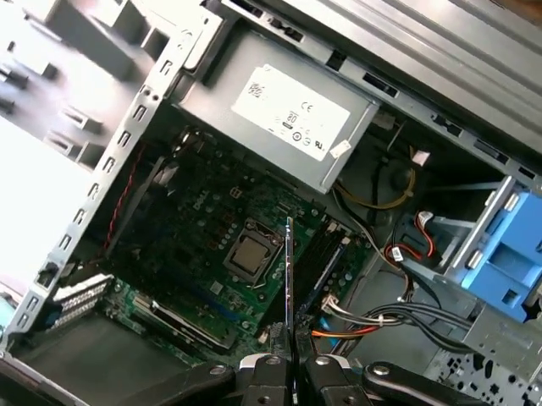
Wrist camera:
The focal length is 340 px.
- What's the grasp width for the CPU socket?
a) 3 inches b) 2 inches
- b
- At what distance from the camera does the CPU socket appear?
a) 9 inches b) 15 inches
- b
